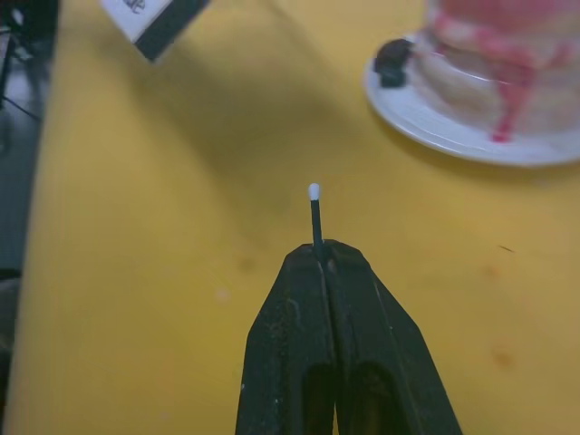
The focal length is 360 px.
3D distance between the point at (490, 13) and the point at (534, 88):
1.3 in
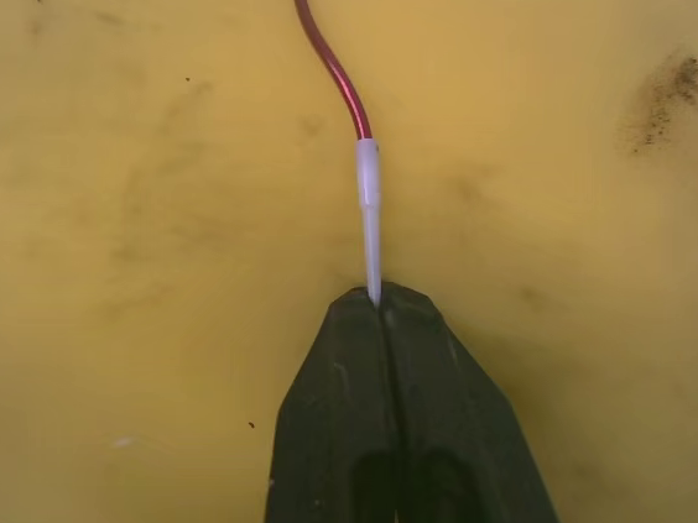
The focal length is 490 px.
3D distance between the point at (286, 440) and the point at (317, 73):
3.3 in
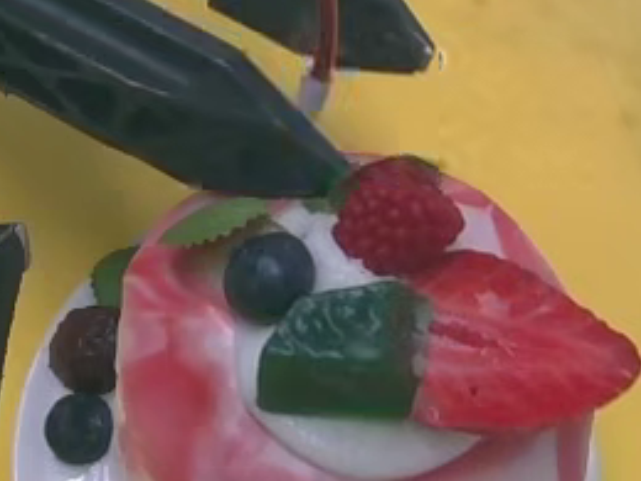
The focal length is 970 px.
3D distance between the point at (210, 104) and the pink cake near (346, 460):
2.4 in
